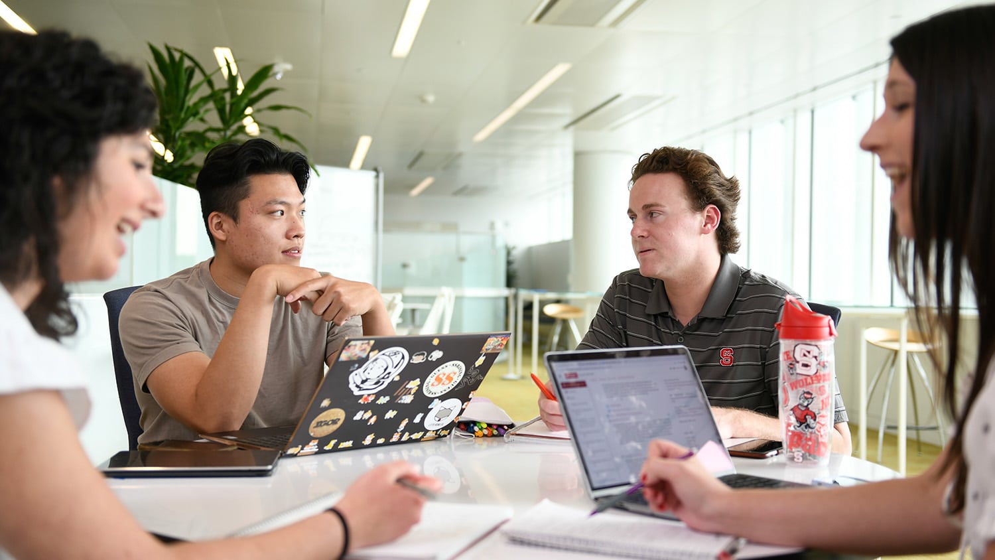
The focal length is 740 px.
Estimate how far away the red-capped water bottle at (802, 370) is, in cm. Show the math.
Endpoints: (805, 303), (805, 465)
True span ≈ 25.5 cm
Span in pixels = 465 - 303 = 162 px
Distance = focal length · true span / span in pixels = 740 · 25.5 / 162 = 116.5 cm
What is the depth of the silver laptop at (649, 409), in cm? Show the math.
Endpoints: (545, 356), (804, 485)
True span ≈ 39.8 cm
Span in pixels = √((804 - 545)² + (485 - 356)²) = 289 px
Distance = focal length · true span / span in pixels = 740 · 39.8 / 289 = 101.9 cm
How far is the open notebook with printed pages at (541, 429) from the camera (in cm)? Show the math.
Endpoints: (506, 434), (570, 436)
True span ≈ 12.0 cm
Span in pixels = √((570 - 506)² + (436 - 434)²) = 64 px
Distance = focal length · true span / span in pixels = 740 · 12.0 / 64 = 138.8 cm
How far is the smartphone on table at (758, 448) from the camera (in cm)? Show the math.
Endpoints: (727, 449), (782, 449)
True span ≈ 9.3 cm
Span in pixels = 782 - 727 = 55 px
Distance = focal length · true span / span in pixels = 740 · 9.3 / 55 = 125.1 cm
